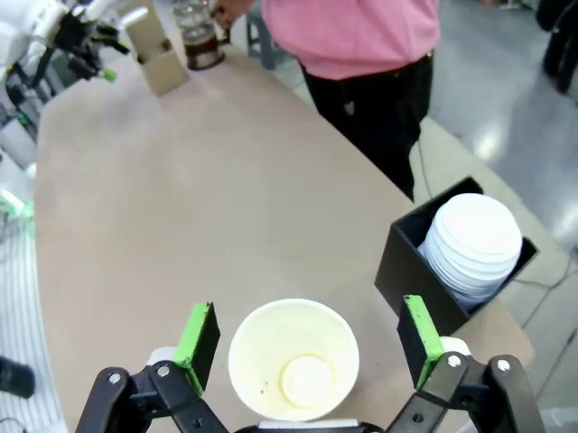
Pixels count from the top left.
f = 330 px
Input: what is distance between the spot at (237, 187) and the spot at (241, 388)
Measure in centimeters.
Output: 34.6 centimetres
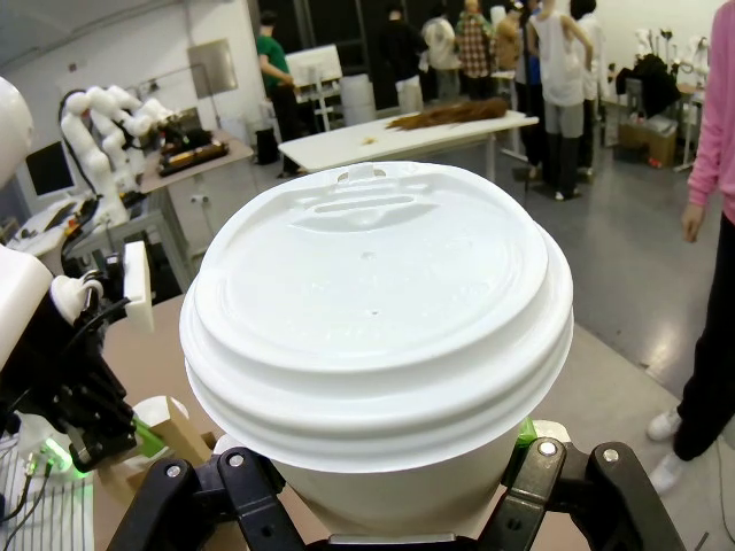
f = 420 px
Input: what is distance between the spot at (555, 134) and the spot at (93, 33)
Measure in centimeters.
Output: 599.8 centimetres
